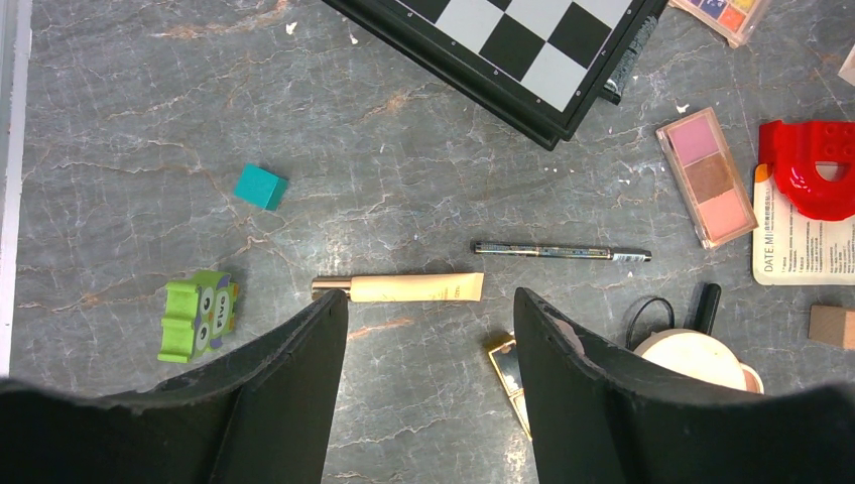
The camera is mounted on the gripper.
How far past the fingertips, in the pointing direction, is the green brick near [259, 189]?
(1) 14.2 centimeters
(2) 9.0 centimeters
1
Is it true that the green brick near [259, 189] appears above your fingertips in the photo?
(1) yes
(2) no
1
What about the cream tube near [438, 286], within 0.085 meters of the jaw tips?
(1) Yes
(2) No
2
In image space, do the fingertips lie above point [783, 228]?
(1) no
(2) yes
1
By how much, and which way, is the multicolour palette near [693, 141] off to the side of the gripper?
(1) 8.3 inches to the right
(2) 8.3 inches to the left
1
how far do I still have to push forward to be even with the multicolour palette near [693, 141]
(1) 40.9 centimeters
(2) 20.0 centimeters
2
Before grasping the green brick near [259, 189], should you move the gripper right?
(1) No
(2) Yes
1
